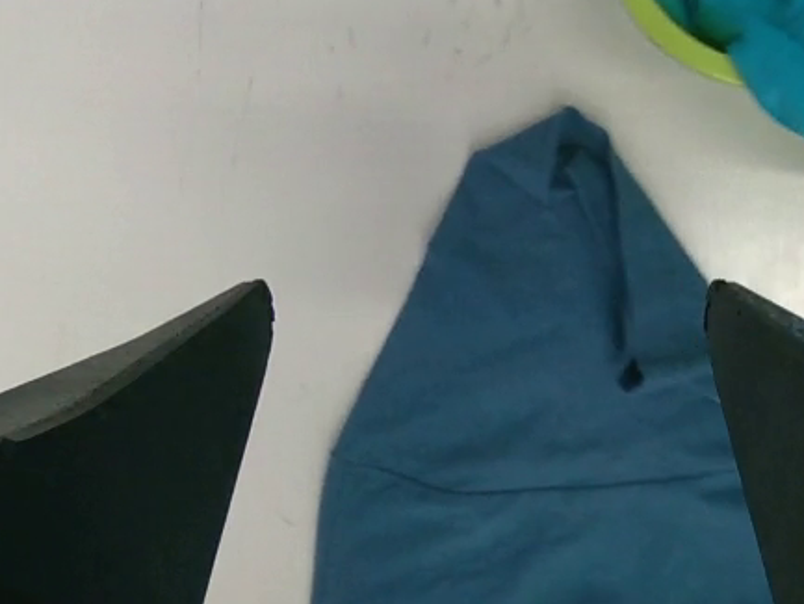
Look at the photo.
<question>Compute the distance along the gripper's forward axis from the finger tips to the blue cloth seen at column 533, row 491.</question>
<answer>34 mm</answer>
<question>Measure the sideways offset of the blue cloth seen at column 533, row 491 from the jaws.</question>
<answer>21 mm to the right</answer>
